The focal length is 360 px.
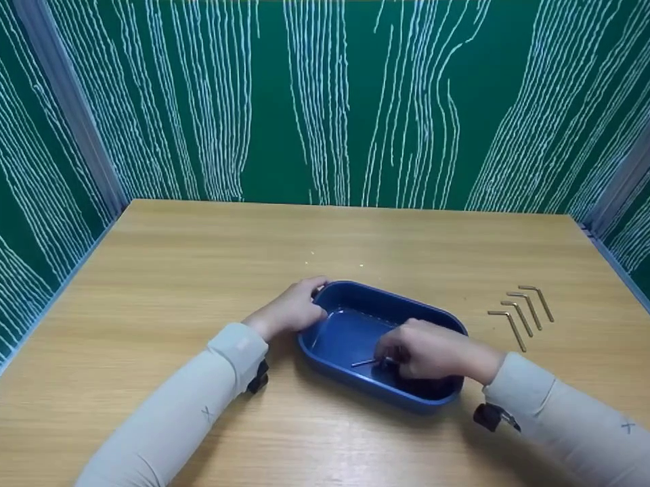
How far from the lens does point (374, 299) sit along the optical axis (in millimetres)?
602

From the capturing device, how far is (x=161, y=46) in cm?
67.2

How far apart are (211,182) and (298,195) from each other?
21.7 centimetres

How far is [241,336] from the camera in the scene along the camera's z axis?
468mm

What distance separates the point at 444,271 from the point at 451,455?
13.96 inches

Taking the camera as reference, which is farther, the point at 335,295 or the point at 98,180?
the point at 98,180

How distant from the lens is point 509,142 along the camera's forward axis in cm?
78.3

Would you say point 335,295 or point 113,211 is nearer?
point 335,295

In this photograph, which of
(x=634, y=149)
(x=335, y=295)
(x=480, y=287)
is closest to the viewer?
(x=335, y=295)

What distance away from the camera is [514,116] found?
74.4 centimetres

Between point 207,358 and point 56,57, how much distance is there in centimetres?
66.1

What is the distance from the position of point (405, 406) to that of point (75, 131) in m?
0.85

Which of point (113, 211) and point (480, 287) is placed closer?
point (480, 287)

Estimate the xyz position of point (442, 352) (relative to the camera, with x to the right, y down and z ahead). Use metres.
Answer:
(0.150, 0.139, 0.457)

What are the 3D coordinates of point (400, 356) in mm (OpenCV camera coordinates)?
(116, 174, 548)

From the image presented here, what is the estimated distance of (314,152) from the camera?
0.81m

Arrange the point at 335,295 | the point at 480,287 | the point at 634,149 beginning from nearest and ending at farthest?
1. the point at 335,295
2. the point at 480,287
3. the point at 634,149

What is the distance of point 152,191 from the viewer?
89.5cm

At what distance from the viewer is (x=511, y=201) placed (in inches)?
35.07

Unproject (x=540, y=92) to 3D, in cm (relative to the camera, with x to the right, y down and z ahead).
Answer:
(42.5, -29.6, 71.0)

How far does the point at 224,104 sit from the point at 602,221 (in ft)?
3.05

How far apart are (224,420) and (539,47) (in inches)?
32.34

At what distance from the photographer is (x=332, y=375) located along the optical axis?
56.0cm
